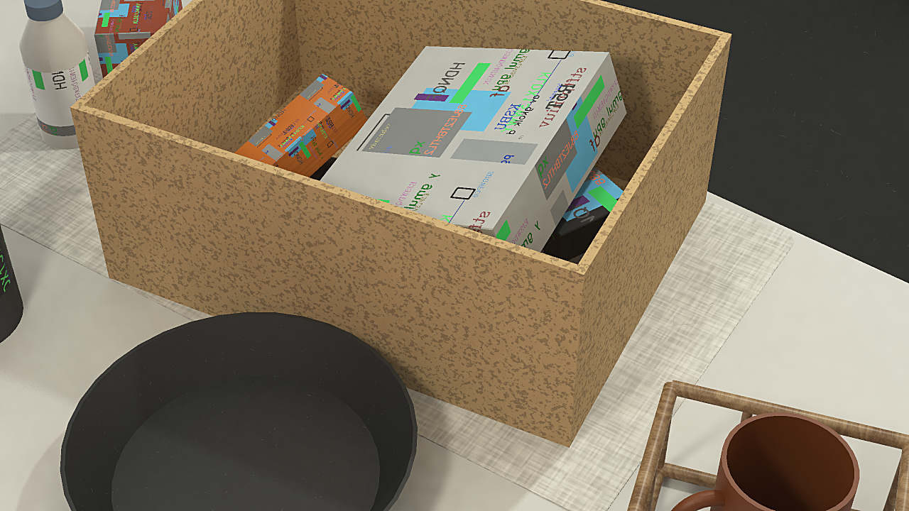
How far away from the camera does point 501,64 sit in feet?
3.65

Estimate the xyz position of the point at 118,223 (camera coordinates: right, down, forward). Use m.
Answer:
(-0.257, -0.025, 1.086)

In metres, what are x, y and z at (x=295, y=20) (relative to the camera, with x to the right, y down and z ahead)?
(-0.143, -0.212, 1.279)

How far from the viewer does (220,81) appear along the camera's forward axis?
1191 mm

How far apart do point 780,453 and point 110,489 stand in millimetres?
453

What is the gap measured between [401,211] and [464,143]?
12.7 cm

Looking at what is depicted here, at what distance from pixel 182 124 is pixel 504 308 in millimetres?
359

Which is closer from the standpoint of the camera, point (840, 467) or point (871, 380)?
point (840, 467)

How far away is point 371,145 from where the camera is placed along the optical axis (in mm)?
1083

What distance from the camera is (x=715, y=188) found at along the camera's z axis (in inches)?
98.92

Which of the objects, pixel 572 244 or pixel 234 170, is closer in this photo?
pixel 234 170

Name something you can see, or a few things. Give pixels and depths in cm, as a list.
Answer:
- bottle [55,69]: 120.3 cm

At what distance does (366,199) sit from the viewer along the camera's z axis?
0.95 metres

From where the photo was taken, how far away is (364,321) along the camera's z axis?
1025 mm

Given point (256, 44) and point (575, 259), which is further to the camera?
point (256, 44)

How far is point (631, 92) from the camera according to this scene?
116.1cm

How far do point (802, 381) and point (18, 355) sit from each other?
59.2 centimetres

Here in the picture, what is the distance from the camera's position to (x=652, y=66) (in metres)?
1.14
